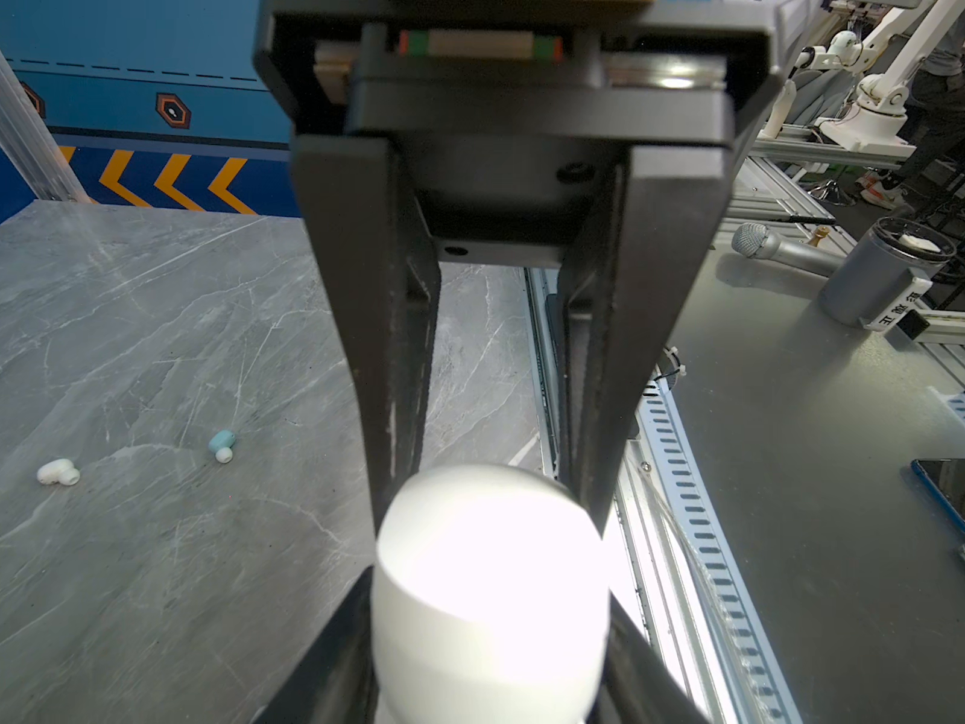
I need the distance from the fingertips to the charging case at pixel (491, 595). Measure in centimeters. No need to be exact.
3
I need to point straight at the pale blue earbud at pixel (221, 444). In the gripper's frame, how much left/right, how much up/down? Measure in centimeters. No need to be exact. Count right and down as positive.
[-22, 13]
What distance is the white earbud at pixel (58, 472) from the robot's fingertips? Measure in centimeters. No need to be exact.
41
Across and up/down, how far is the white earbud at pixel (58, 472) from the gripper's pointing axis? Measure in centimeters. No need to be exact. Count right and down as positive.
[-33, 14]
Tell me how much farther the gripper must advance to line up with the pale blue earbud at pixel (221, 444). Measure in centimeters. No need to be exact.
22
